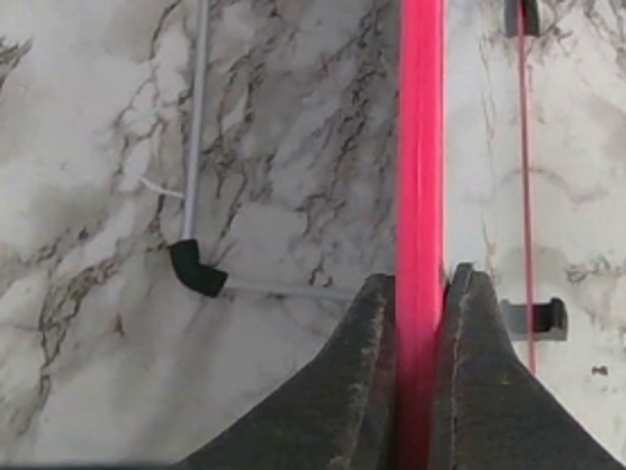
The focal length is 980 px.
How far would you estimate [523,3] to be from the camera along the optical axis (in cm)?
50.5

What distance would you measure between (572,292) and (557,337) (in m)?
0.029

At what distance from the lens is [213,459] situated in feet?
0.273

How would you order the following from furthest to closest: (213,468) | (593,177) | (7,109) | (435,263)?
(593,177) → (7,109) → (435,263) → (213,468)

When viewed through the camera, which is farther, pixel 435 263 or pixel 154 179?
pixel 154 179

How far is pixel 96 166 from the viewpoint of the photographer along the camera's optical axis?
0.386m

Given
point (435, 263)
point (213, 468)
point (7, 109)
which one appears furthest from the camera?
point (7, 109)

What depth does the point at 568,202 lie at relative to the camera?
1.565ft

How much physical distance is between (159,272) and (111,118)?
63mm

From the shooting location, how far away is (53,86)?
0.389 meters

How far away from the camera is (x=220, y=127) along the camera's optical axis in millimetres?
412

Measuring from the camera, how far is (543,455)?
7.9cm

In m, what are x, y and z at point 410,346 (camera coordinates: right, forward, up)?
(0.011, 0.113, -0.013)

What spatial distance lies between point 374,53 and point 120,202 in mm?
142

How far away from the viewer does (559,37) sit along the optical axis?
51.0 cm

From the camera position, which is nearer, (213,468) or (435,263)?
(213,468)

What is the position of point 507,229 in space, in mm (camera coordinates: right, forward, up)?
(92, 455, 3)

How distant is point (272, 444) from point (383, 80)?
15.02 inches

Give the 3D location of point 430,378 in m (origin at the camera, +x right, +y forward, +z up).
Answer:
(0.012, 0.100, -0.014)

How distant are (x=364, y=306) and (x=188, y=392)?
0.257 metres

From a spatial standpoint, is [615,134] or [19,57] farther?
[615,134]

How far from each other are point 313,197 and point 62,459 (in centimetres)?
14.1

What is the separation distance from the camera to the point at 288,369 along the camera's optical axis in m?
0.392
